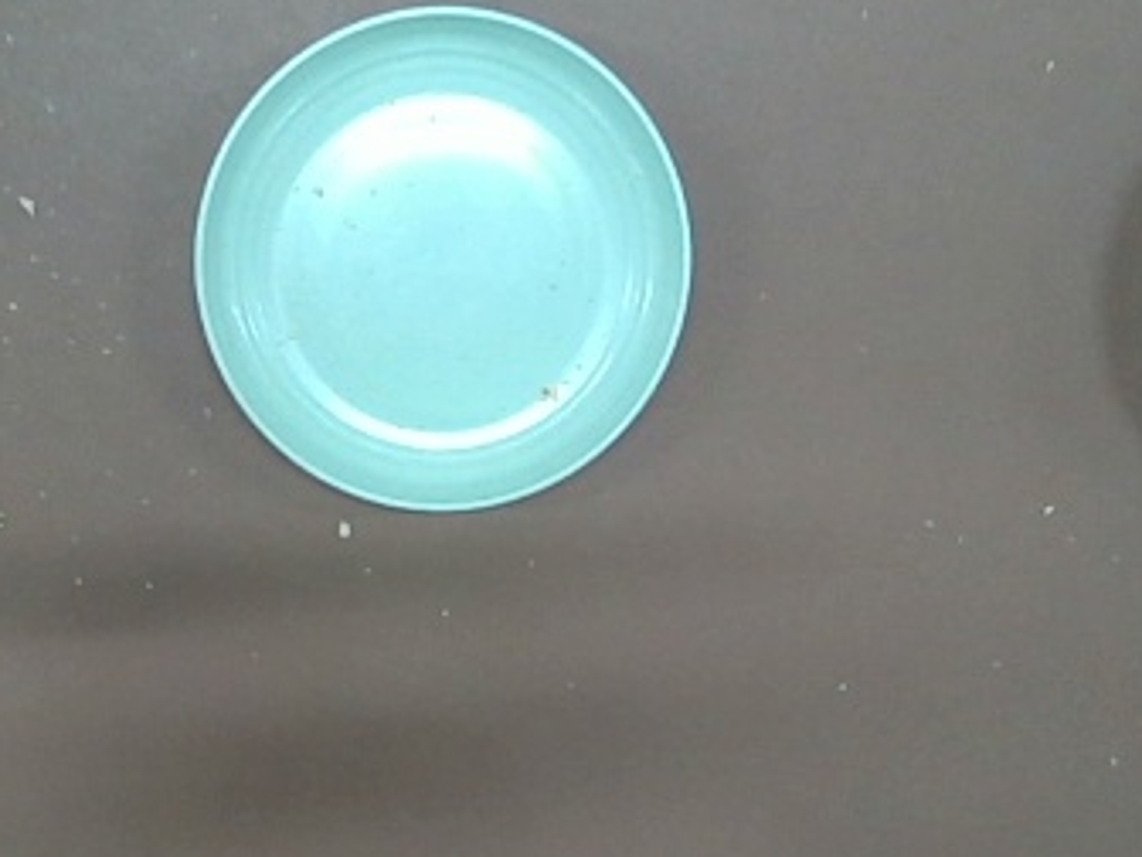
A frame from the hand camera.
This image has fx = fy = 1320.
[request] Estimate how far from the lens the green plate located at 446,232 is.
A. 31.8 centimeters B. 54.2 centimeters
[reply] B
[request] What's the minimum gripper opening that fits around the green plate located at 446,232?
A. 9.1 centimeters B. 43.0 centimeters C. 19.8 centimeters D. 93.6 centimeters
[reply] C
